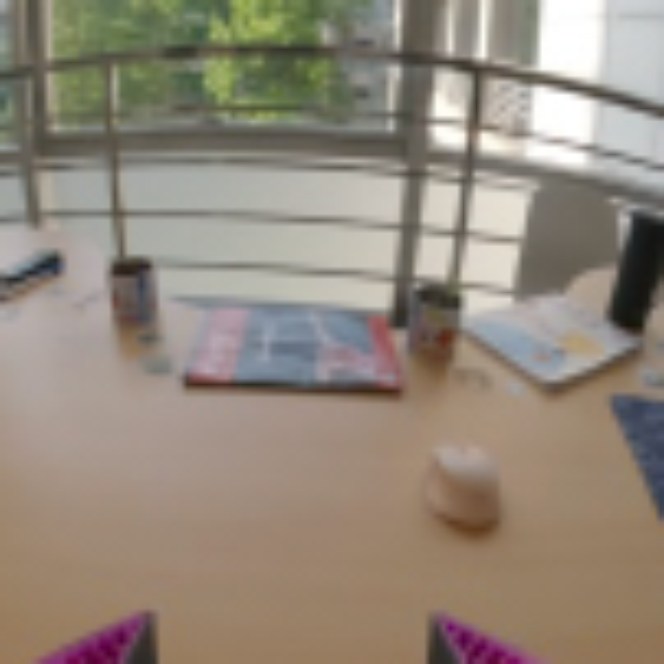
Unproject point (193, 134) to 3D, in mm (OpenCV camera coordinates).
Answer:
(-500, -755, 2036)

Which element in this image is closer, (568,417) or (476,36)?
(568,417)

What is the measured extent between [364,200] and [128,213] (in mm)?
911

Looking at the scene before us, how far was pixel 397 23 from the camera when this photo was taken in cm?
180.3

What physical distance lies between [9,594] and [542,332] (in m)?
0.811

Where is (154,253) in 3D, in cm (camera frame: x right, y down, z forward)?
(-70.5, -33.2, 223.3)

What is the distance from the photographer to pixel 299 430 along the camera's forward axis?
64.3 cm

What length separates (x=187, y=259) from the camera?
7.348 feet

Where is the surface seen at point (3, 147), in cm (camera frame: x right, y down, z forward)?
(-137.9, -84.6, 209.7)

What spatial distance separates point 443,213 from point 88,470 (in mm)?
1773

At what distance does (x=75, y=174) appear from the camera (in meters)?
2.123

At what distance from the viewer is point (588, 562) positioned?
490mm

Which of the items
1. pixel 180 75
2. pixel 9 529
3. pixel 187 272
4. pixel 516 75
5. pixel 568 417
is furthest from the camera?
pixel 187 272

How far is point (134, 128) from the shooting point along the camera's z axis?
6.631ft

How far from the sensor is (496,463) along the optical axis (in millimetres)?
615

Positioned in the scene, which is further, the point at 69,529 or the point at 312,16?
the point at 312,16

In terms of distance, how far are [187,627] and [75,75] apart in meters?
2.181

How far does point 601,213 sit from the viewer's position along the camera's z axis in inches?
65.62

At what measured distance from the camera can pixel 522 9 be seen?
2040mm

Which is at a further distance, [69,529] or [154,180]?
[154,180]

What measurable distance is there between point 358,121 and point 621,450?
164.3cm

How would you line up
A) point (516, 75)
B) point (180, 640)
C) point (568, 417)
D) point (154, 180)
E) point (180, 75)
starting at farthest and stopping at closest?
point (154, 180)
point (180, 75)
point (516, 75)
point (568, 417)
point (180, 640)

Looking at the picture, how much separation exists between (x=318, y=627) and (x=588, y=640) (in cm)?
23.9
